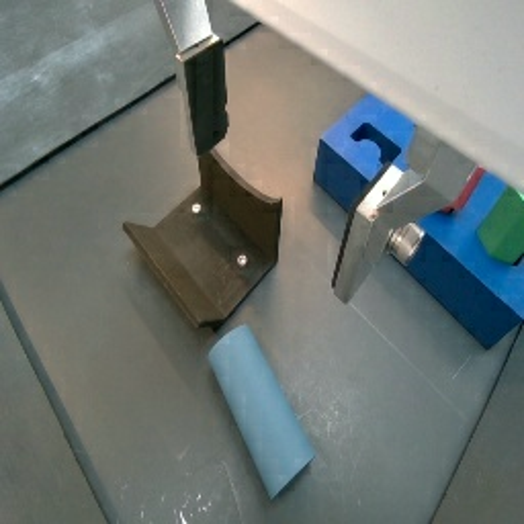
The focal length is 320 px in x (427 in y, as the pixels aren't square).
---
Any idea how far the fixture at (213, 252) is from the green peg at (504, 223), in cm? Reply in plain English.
From the fixture at (213, 252) to the green peg at (504, 223) it is 26.8 cm.
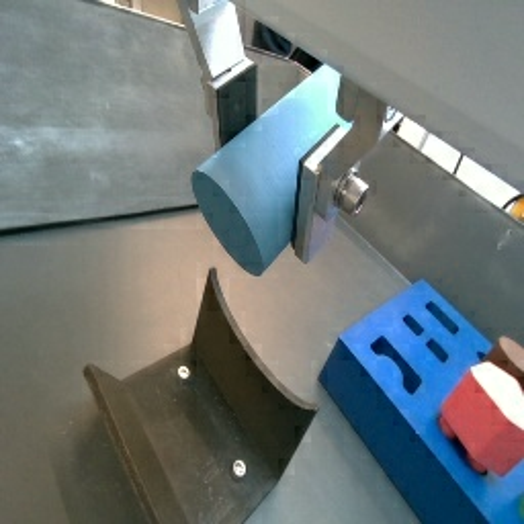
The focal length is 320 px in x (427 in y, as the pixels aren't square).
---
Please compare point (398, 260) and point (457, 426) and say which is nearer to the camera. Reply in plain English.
Looking at point (398, 260) and point (457, 426), the camera sits closer to point (457, 426).
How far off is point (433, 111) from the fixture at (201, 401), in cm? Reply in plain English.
Between the fixture at (201, 401) and point (433, 111), the distance is 24.5 cm.
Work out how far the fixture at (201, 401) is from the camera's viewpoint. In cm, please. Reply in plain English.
From the viewpoint of this photo, the fixture at (201, 401) is 26.7 cm away.
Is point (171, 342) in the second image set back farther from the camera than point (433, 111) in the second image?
Yes
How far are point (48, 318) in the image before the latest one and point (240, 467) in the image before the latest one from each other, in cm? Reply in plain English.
Between point (48, 318) in the image before the latest one and point (240, 467) in the image before the latest one, the distance is 21.8 cm.
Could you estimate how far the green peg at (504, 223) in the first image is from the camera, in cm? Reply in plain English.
The camera sees the green peg at (504, 223) in the first image at a depth of 27.1 cm.
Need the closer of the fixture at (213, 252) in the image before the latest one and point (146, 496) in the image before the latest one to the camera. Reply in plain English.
Between point (146, 496) in the image before the latest one and the fixture at (213, 252) in the image before the latest one, the nearer to the camera turns out to be point (146, 496) in the image before the latest one.
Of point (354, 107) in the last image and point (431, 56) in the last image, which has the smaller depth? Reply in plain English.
Comparing point (354, 107) in the last image and point (431, 56) in the last image, the smaller distance from the camera belongs to point (431, 56) in the last image.
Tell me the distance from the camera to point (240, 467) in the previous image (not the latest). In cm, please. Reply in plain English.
The z-distance from the camera to point (240, 467) in the previous image (not the latest) is 25.9 cm.
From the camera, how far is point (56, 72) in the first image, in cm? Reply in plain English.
The distance from the camera to point (56, 72) in the first image comes out to 40.7 cm.
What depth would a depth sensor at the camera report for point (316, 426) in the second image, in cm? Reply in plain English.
The scene depth at point (316, 426) in the second image is 30.2 cm.
